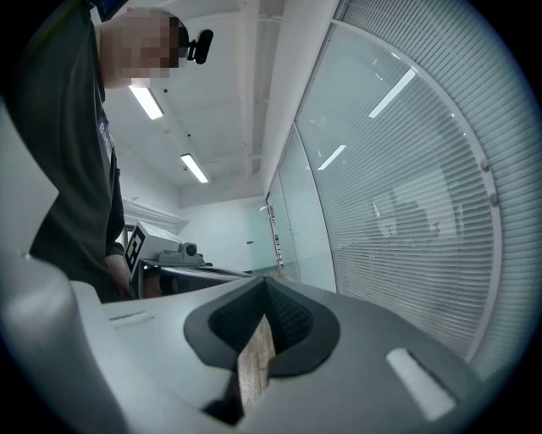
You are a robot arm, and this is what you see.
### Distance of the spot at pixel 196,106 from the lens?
1.91m

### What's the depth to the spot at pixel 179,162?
3.23m

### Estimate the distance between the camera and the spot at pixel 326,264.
1.25m

